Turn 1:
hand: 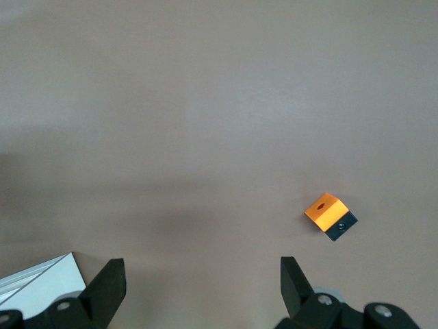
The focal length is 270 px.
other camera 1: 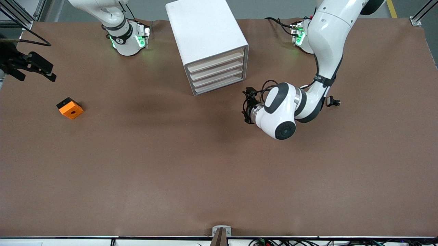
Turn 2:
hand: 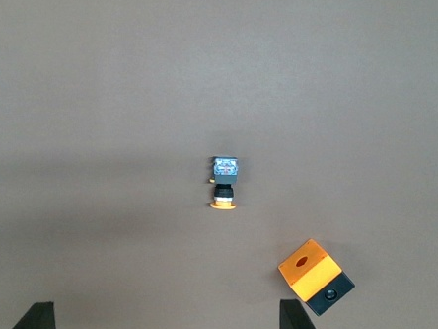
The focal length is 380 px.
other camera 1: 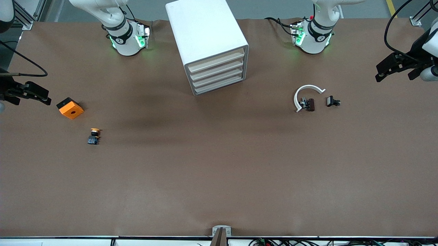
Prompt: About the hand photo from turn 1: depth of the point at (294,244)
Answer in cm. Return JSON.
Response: {"value_cm": 65.3}

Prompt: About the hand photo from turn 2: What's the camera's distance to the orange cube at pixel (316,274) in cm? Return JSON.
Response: {"value_cm": 55.3}

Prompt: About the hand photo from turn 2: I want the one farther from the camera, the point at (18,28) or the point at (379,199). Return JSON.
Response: {"value": "point at (379,199)"}

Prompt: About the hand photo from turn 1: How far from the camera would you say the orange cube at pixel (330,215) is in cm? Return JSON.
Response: {"value_cm": 56.9}

